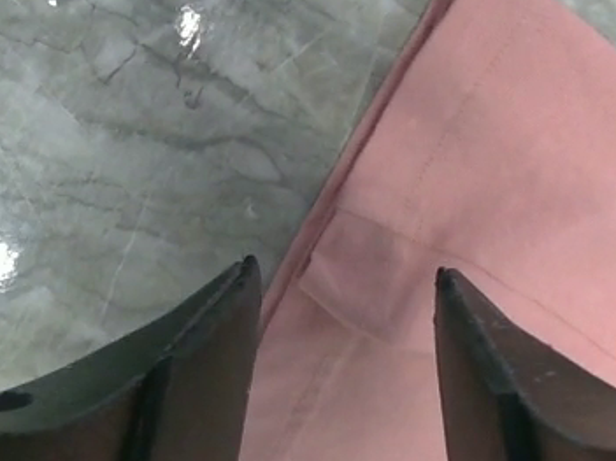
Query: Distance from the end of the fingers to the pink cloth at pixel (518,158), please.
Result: Approximately 80 millimetres.
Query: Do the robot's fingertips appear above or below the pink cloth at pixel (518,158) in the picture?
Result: Below.
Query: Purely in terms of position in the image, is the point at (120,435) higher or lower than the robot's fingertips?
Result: Lower.
